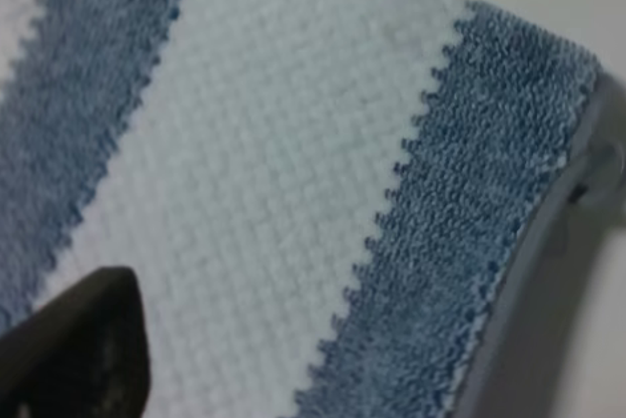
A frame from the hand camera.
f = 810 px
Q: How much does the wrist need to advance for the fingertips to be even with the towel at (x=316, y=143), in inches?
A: Still 5.4 inches.
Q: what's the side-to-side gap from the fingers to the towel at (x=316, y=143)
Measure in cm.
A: Something like 3.2 centimeters to the left.
